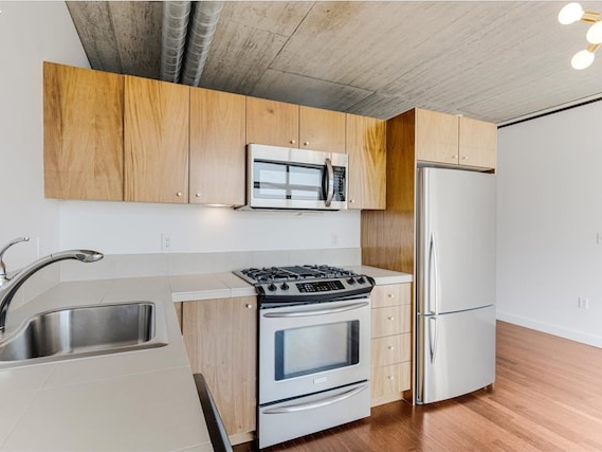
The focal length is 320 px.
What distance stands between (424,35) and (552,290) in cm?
334

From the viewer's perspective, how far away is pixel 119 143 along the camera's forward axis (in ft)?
6.11

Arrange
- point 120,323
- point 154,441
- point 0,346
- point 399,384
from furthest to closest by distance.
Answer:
point 399,384, point 120,323, point 0,346, point 154,441

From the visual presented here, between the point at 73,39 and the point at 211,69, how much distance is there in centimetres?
89

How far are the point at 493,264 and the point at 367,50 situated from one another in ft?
6.55

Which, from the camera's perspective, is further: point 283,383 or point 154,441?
point 283,383

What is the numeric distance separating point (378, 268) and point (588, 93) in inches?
113

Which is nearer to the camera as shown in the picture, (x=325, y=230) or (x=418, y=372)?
(x=418, y=372)

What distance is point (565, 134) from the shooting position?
3651 mm

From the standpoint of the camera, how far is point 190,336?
1786mm

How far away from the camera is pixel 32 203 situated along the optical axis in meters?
1.53

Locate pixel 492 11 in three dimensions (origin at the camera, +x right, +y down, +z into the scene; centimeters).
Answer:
(113, -127, 191)

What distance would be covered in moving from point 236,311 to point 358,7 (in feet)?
6.28

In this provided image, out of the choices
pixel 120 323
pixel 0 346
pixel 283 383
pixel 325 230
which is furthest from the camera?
pixel 325 230

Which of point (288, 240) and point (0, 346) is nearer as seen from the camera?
point (0, 346)

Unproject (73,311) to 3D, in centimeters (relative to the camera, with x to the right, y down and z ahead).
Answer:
(-102, 38, 138)

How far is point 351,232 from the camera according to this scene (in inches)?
120

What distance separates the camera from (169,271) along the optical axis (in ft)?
7.47

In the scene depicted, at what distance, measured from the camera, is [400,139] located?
2.58 meters

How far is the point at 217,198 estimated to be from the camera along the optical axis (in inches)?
84.0

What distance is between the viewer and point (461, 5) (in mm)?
1852

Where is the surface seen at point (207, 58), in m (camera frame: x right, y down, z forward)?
(-0.69, -1.24, 2.31)

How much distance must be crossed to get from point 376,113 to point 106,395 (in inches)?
140
